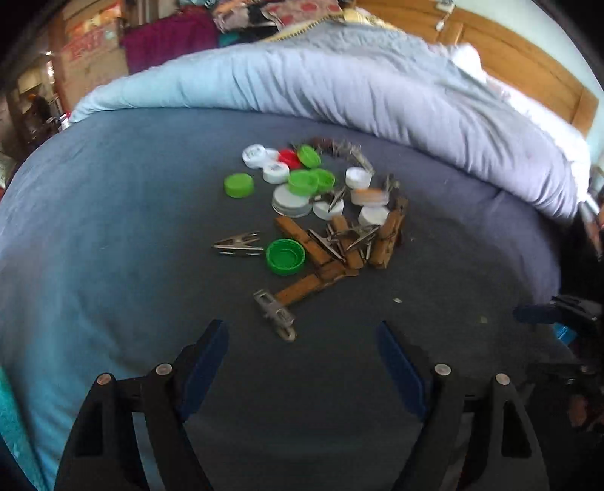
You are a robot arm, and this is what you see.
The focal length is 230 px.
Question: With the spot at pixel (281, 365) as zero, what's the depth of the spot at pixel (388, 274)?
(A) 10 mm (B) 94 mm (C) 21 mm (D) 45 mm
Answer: D

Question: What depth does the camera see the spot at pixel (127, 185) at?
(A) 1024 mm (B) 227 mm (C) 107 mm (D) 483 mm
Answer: B

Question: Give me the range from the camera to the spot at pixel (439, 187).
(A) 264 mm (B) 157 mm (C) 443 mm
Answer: A

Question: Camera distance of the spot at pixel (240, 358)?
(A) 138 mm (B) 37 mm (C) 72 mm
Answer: A

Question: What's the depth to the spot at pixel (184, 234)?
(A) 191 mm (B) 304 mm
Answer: A

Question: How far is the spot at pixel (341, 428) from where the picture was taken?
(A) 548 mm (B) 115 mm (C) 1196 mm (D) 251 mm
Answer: B

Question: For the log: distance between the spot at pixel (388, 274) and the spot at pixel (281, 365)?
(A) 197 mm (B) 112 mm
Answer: B

